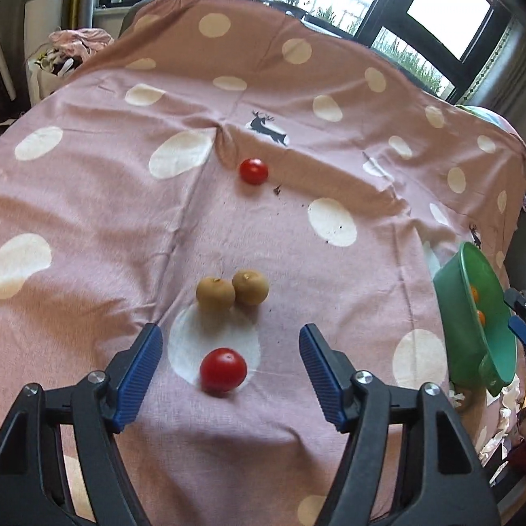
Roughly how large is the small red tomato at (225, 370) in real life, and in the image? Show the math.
Real size: about 2.8 cm
Endpoints: (199, 370), (247, 370)
Size in pixels = 247 - 199 = 48 px
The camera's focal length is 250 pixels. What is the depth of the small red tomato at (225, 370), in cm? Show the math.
Depth = focal length * real size / size in pixels = 250 * 2.8 / 48 = 14.6 cm
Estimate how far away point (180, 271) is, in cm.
17.9
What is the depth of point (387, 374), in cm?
17.8
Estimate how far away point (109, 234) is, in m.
0.178
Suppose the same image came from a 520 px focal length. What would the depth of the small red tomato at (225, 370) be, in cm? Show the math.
Depth = focal length * real size / size in pixels = 520 * 2.8 / 48 = 30.3 cm
